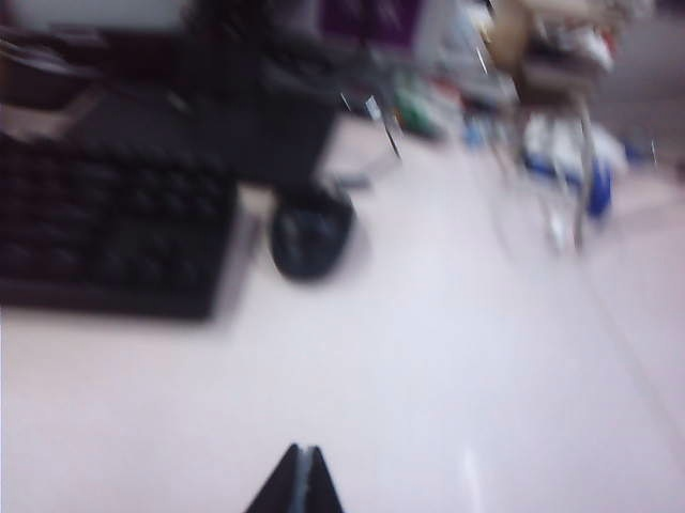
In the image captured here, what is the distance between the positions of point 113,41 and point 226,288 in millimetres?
362

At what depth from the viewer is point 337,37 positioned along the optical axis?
1.840ft

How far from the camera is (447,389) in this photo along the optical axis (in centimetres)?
28.7

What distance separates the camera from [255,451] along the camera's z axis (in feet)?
0.778

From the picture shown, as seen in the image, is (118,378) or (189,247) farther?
(189,247)

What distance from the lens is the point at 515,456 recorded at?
0.260 metres

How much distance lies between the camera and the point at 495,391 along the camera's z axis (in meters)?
0.293

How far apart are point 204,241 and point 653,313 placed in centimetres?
34.1

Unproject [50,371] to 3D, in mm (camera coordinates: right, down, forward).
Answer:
(-155, 59, 251)

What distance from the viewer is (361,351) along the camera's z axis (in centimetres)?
29.9

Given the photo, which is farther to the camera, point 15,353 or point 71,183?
point 71,183

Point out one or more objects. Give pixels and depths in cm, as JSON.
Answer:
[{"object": "black keyboard", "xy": [107, 235], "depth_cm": 29.6}]

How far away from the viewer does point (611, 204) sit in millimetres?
523

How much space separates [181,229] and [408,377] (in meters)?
0.170

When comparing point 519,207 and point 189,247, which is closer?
point 189,247

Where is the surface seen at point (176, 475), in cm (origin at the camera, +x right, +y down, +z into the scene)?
(-8.0, 9.9, 22.2)

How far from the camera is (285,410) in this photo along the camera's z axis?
25.7cm

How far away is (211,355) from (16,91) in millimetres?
397
